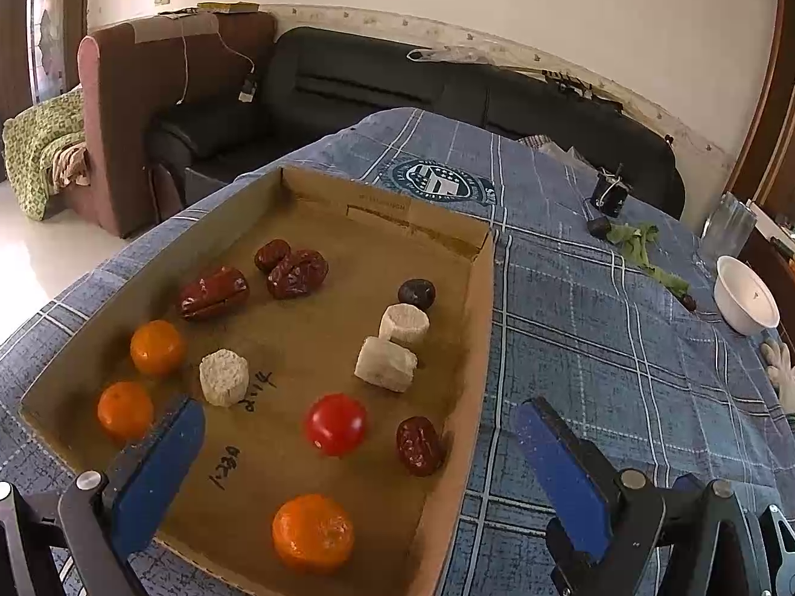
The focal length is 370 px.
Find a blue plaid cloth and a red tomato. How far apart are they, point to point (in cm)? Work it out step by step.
Blue plaid cloth: pixel (669, 392), depth ~ 24.0 cm
Red tomato: pixel (334, 425), depth ~ 16.3 cm
Offset in the image plane ~ 29.3 cm
Depth offset = 24.0 - 16.3 = 7.7 cm
Straight-line distance = sqrt(offset in the image plane**2 + depth offset**2) = sqrt(29.3**2 + 7.7**2) = 30.3 cm
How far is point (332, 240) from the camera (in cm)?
31.3
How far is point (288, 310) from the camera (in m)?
0.24
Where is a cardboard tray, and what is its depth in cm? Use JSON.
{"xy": [378, 240], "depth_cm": 32.4}
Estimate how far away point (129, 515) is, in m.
0.06
